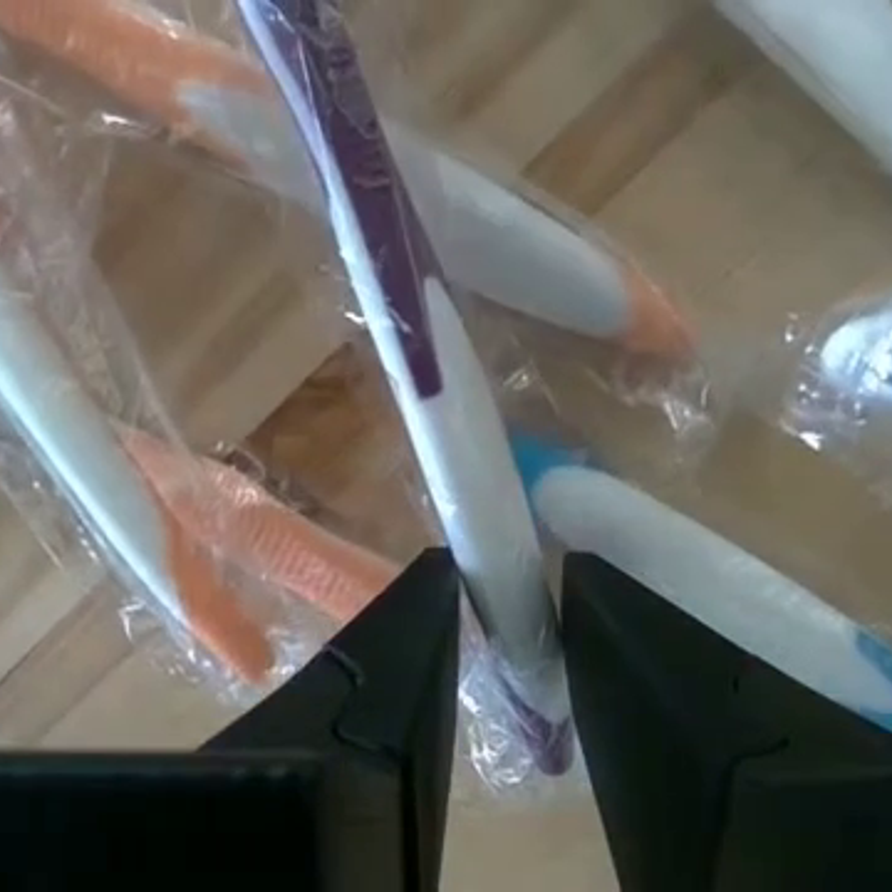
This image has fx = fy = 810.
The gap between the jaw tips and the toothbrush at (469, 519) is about 2.2 cm.
